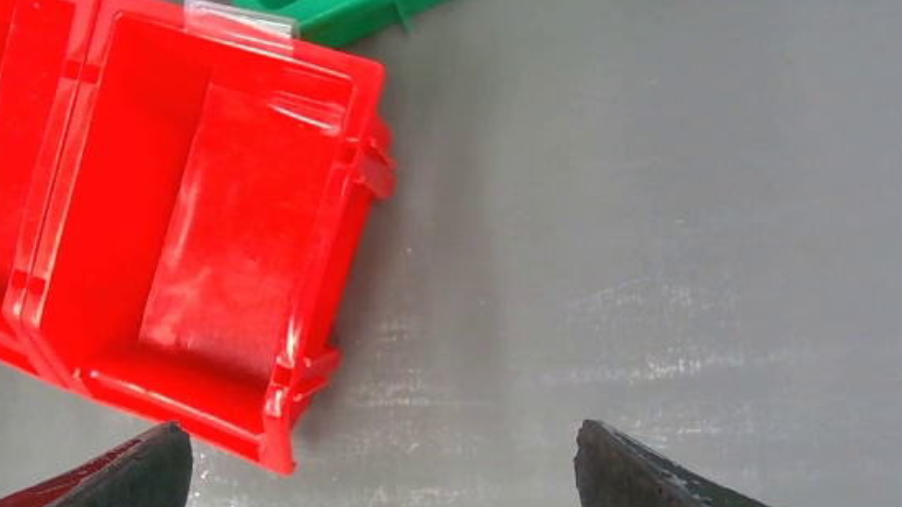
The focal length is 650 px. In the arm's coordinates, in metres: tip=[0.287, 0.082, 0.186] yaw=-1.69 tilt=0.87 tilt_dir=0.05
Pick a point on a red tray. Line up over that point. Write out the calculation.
Red tray: at (144, 249)
Spot straight below the gripper: (455, 381)
Gap right in the picture ≈ -0.154 m
Gap up in the picture ≈ 0.064 m
Picture right, in the arm's axes = (cos(yaw), sin(yaw)) = (cos(-1.69), sin(-1.69)) = (-0.119, -0.993)
Picture up, in the arm's axes = (-sin(yaw), cos(yaw)) = (0.993, -0.119)
Move = gap right × picture right + gap up × picture up = -0.154 × (-0.119, -0.993) + 0.064 × (0.993, -0.119) = (0.082, 0.145) m
Goal = tip + move = (0.287, 0.082) + (0.082, 0.145) = (0.369, 0.227) m
Length of the move = √(0.082² + 0.145²) = 0.167 m
Lined up before the move (within 0.02 m)? 0.167 ≥ 0.02, so no
